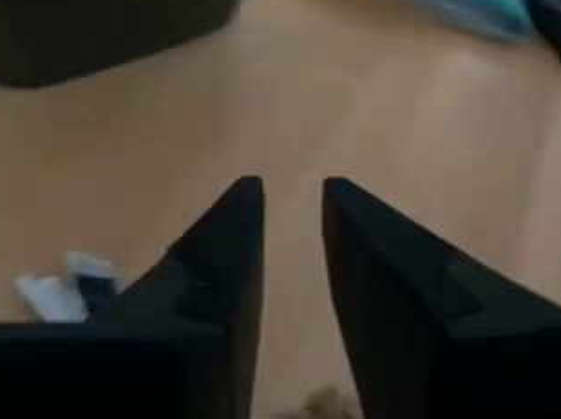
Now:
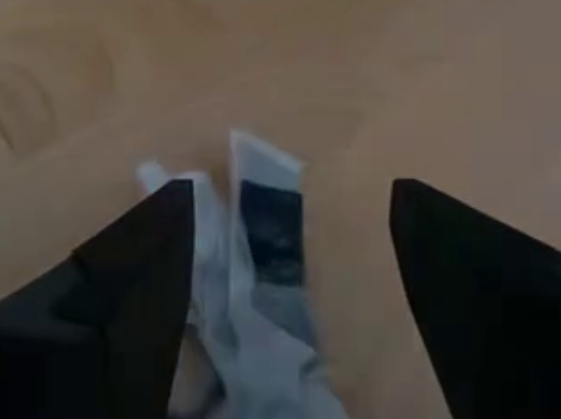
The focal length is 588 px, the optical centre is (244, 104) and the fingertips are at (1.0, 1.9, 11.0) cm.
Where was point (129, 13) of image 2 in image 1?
out of view
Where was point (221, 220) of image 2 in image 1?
[70, 297]
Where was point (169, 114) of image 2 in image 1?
[28, 251]
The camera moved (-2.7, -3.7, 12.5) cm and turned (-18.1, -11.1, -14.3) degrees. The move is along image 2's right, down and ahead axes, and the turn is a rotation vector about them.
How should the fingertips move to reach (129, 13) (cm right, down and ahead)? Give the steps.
Match in image 1: out of view, so can't triangulate
Depth by eye ≈ 14.7 cm
Right of the camera = (x − centre x) × depth ÷ focal length = (129 − 244) × 14.7 ÷ 588 = -2.9 cm
Down from the camera = (y − centre y) × depth ÷ focal length = (13 − 104) × 14.7 ÷ 588 = -2.3 cm
Offset = (right, down, depth) − fingertips = (-2.9, -2.3, 14.7) − (1.0, 1.9, 11.0) = (-3.9, -4.2, 3.7) cm
Between the fingers? no
